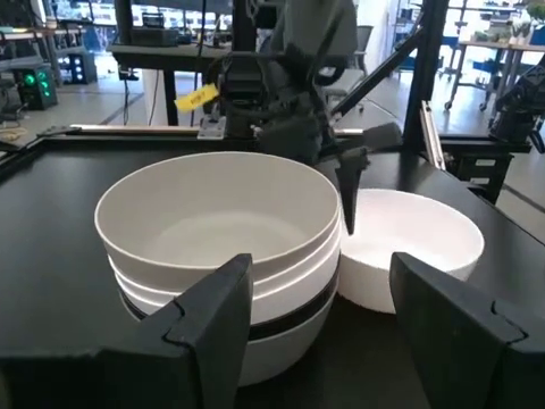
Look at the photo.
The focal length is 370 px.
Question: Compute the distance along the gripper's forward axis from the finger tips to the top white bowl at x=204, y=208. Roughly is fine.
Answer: 20 centimetres

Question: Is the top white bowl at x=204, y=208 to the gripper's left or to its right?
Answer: left

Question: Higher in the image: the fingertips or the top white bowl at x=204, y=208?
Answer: the top white bowl at x=204, y=208

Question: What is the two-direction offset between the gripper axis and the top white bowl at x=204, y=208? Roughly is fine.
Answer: 8 centimetres left, 5 centimetres down

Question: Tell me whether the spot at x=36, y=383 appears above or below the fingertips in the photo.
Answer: below

